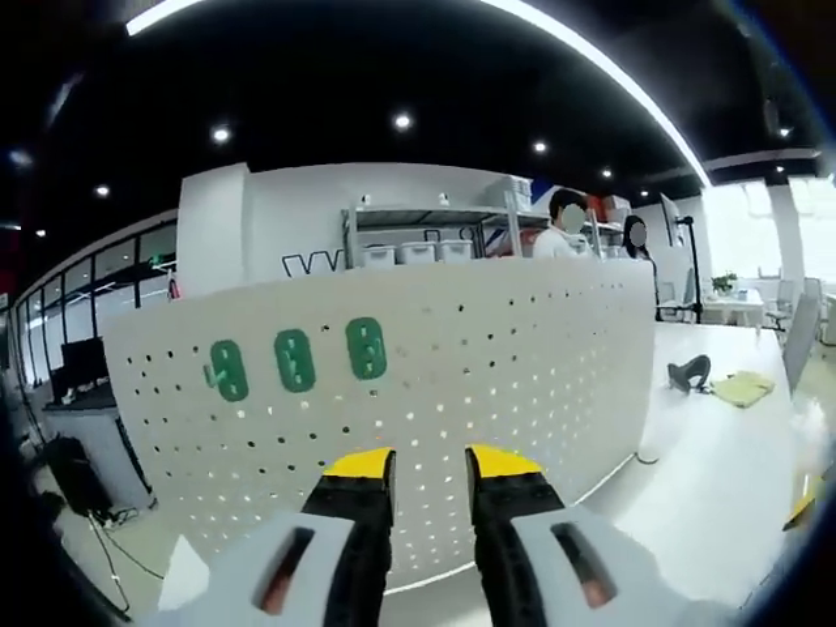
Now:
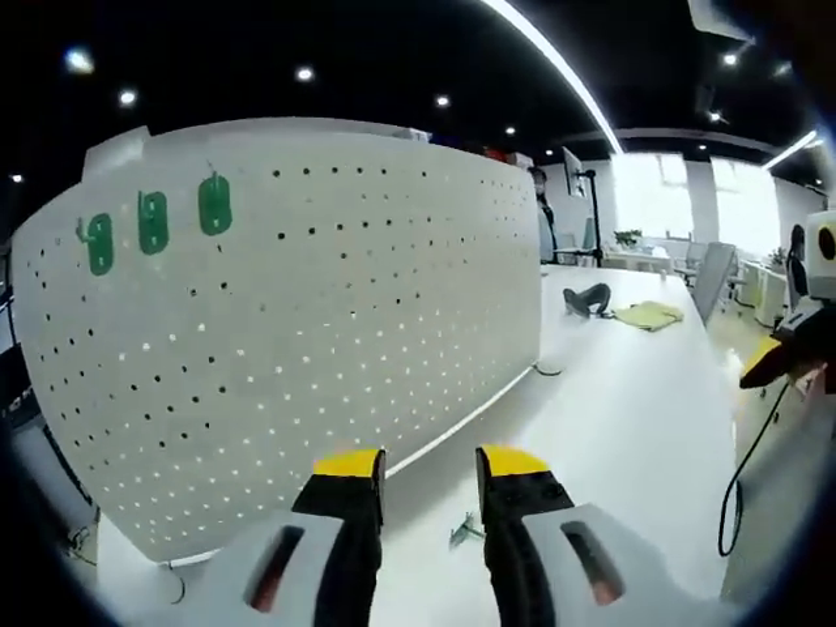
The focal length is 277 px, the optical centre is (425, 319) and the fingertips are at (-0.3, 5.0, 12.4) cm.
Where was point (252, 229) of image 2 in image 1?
[406, 370]
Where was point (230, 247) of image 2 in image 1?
[385, 390]
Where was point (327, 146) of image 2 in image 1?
[475, 280]
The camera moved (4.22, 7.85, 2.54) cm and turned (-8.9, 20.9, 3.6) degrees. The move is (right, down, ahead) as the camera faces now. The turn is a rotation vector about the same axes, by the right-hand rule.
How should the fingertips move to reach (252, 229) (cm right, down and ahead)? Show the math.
In image 1: (406, 370)
Lens distortion: too large to triangulate
Estimated depth ≈ 16.8 cm
Right of the camera ≈ -12.8 cm
Down from the camera ≈ -6.7 cm
Offset = (right, down, depth) - fingertips = (-12.8, -6.7, 16.8) - (-0.3, 5.0, 12.4) = (-12.5, -11.7, 4.4) cm
Between the fingers? no
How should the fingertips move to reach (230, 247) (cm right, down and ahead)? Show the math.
In image 1: (385, 390)
Lens distortion: too large to triangulate
Estimated depth ≈ 15.9 cm
Right of the camera ≈ -14.1 cm
Down from the camera ≈ -5.2 cm
Offset = (right, down, depth) - fingertips = (-14.1, -5.2, 15.9) - (-0.3, 5.0, 12.4) = (-13.8, -10.2, 3.5) cm
Between the fingers? no
